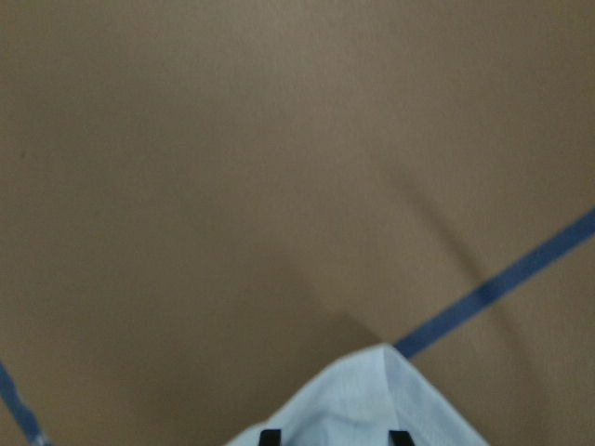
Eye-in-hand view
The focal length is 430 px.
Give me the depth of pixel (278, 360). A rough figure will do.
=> 0.20 meters from the camera.
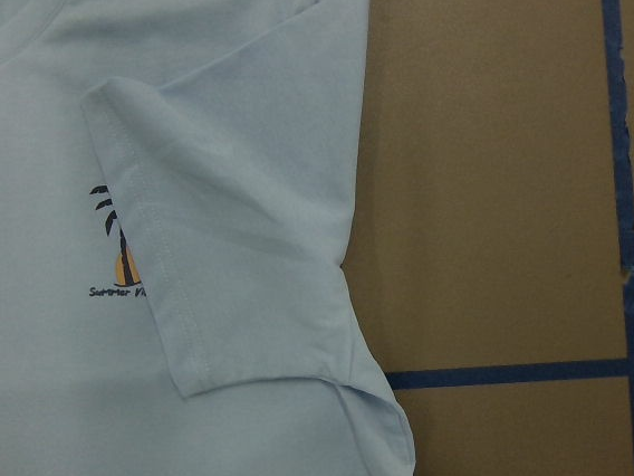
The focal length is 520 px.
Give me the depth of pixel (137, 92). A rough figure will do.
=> 0.29 meters from the camera.
